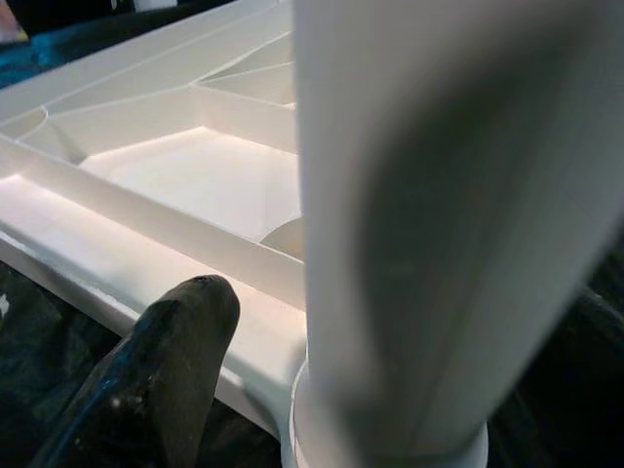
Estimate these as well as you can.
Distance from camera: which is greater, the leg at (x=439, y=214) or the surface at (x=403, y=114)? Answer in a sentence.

Seen from the camera, of the leg at (x=439, y=214) and the surface at (x=403, y=114) the further one is the surface at (x=403, y=114).

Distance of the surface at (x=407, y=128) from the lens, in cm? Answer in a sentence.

From the lens, the surface at (x=407, y=128) is about 6.3 cm away.

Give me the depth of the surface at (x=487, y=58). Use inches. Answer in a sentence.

The surface at (x=487, y=58) is at a depth of 2.4 in.

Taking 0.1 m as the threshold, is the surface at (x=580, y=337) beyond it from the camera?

no

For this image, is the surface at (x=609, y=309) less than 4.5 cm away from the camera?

no

